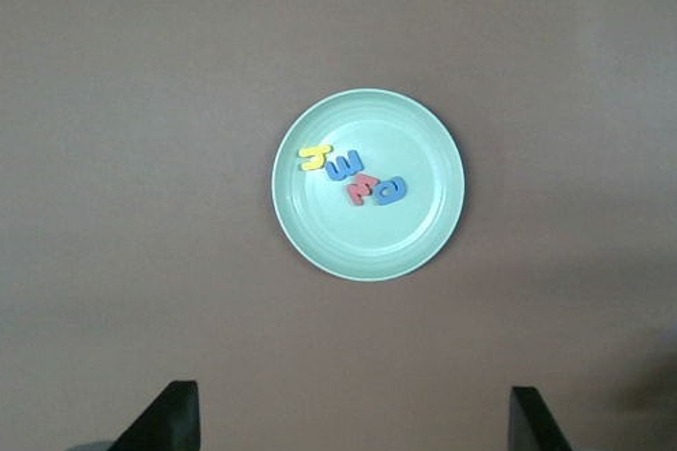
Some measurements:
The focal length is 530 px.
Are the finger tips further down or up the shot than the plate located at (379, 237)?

Down.

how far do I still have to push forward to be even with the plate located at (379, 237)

40.9 cm.

